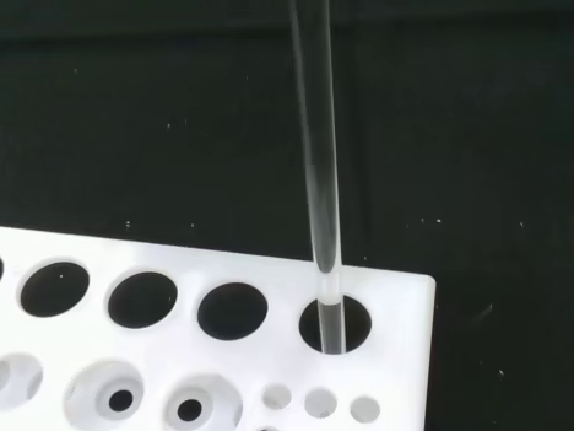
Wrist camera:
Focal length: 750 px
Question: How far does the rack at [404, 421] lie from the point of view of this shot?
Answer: Roughly 7.9 inches.

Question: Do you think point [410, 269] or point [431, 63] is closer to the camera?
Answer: Point [410, 269].

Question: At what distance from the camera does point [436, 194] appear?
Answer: Roughly 14.2 inches.

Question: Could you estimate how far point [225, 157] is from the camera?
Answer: Roughly 15.2 inches.

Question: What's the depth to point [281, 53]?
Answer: Roughly 17.0 inches.

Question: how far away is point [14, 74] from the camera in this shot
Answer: Roughly 17.2 inches.

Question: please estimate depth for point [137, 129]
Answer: Roughly 15.9 inches.

